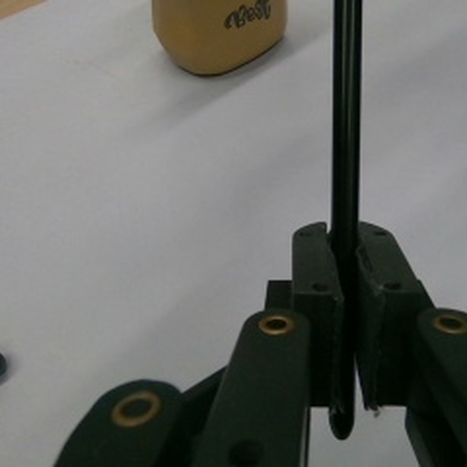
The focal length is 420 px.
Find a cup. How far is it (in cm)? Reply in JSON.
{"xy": [218, 34], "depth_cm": 23.9}
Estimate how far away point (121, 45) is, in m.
0.293
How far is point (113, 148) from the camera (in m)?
0.234
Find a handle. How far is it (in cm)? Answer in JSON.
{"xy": [347, 137], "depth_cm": 8.0}
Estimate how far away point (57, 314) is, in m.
0.179
